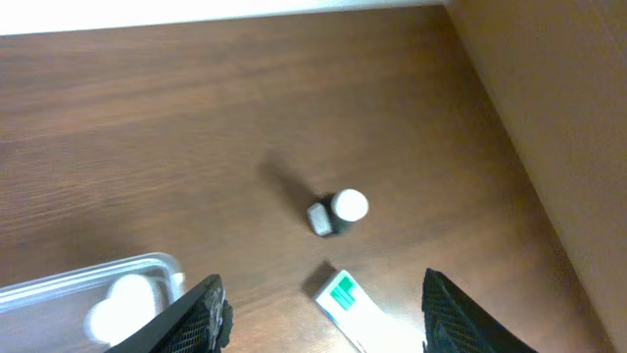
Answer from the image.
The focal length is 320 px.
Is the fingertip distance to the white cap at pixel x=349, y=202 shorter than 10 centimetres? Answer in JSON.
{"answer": false}
